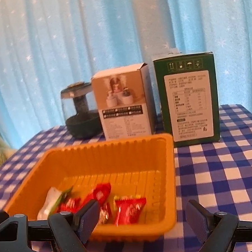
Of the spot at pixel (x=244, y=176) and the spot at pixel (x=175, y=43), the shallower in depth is the spot at pixel (x=244, y=176).
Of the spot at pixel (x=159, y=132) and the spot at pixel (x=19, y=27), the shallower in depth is the spot at pixel (x=159, y=132).
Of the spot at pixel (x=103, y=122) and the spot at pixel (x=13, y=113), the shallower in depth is the spot at pixel (x=103, y=122).
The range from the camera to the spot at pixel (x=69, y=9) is 0.791 meters.
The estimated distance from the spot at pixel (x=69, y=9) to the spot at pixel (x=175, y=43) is 0.493 meters.
